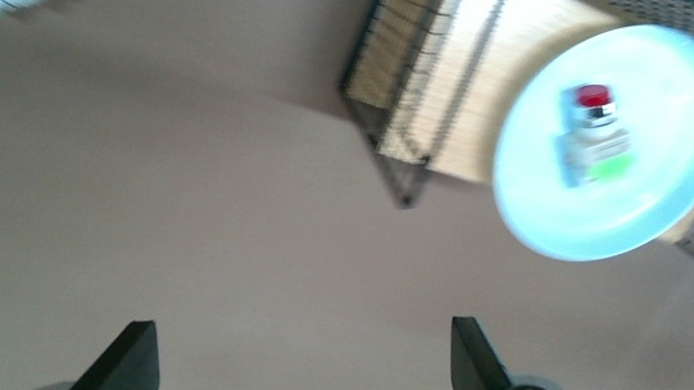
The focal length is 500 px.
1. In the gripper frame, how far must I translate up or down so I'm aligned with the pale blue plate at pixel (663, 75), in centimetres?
up 9.3 centimetres
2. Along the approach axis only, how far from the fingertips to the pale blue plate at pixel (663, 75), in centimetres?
20.5 centimetres
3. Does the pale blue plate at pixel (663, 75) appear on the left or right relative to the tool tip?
right
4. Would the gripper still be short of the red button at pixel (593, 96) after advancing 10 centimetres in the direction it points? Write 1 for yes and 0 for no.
1
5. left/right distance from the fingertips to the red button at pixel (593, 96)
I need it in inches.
right 7.3 inches
